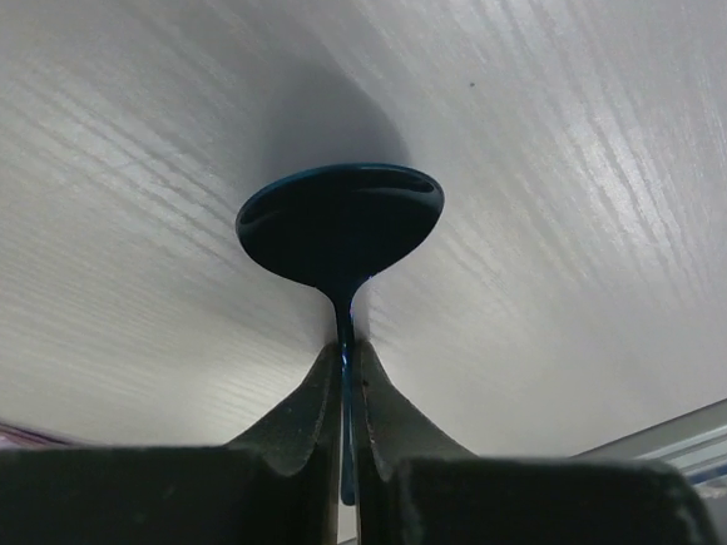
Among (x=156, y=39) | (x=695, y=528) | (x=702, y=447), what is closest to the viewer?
(x=695, y=528)

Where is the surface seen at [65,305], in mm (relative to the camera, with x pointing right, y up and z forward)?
(-74, -8, 120)

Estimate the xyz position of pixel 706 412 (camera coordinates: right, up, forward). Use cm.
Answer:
(15.5, -6.4, 21.9)

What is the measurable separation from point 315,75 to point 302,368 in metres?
0.09

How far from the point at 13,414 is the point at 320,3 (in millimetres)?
153

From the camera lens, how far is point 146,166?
96mm

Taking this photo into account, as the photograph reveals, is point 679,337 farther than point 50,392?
Yes

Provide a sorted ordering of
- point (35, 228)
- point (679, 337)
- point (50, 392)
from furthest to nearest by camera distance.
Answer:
point (679, 337) → point (50, 392) → point (35, 228)

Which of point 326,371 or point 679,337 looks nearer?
point 326,371

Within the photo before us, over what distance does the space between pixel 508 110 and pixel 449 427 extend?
135 mm

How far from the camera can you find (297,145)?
0.10 meters

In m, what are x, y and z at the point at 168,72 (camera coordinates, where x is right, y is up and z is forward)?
(-0.033, 0.034, 0.084)

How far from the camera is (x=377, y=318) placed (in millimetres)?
139

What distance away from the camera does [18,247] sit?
0.11m

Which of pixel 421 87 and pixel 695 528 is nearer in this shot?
pixel 695 528

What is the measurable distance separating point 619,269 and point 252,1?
11.5cm

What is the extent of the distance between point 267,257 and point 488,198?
0.168 feet

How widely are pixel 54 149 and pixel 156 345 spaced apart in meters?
0.06

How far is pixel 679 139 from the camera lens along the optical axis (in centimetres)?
10.8

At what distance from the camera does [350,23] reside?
0.270 feet

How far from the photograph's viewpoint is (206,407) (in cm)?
16.2

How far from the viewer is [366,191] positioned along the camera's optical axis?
9.7cm

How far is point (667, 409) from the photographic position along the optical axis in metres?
0.21
